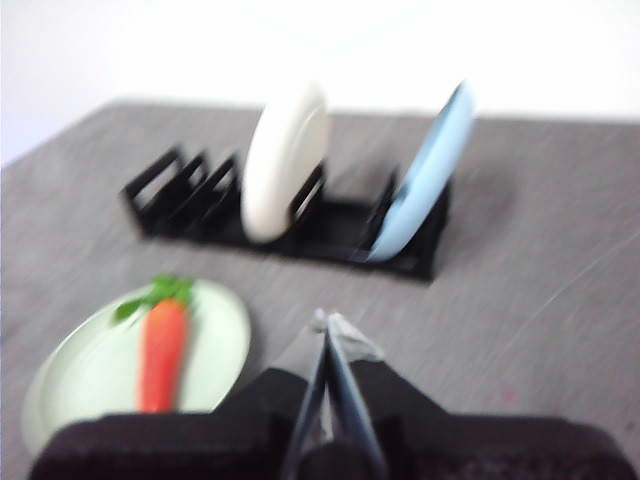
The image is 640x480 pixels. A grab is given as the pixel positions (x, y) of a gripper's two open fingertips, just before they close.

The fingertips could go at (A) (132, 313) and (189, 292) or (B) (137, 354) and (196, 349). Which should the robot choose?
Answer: B

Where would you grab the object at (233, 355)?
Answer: [[135, 357], [201, 319]]

